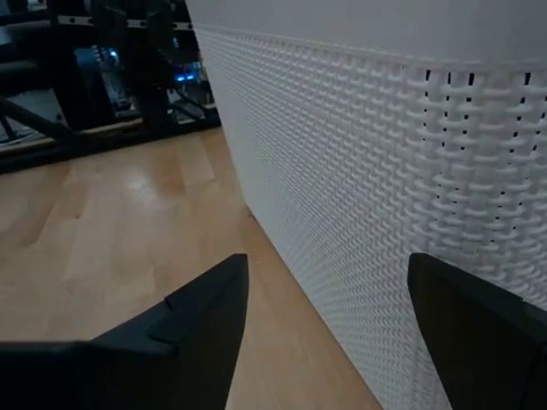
Pixel (413,141) lies at roughly 10.6 centimetres from the camera.
For pixel (362,101) versus pixel (41,254), closer to the camera is pixel (362,101).
The distance from the camera to pixel (293,59) is 16.0 centimetres.
From pixel (100,309) to pixel (413,141) it is 30.5 centimetres.
